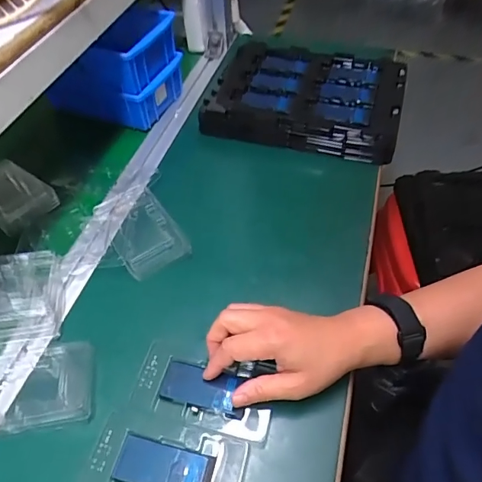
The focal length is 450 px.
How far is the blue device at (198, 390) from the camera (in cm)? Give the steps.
Edges: (159, 389), (235, 409)
Actual span ≈ 7.2 cm
Apparent span = √((235 − 159)² + (409 − 389)²) = 79 px
Depth = focal length × actual span / apparent span = 450 × 7.2 / 79 = 41.0 cm
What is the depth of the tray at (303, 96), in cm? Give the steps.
Edges: (204, 99), (398, 133)
Actual span ≈ 30.2 cm
Apparent span = √((398 − 204)² + (133 − 99)²) = 197 px
Depth = focal length × actual span / apparent span = 450 × 30.2 / 197 = 69.0 cm
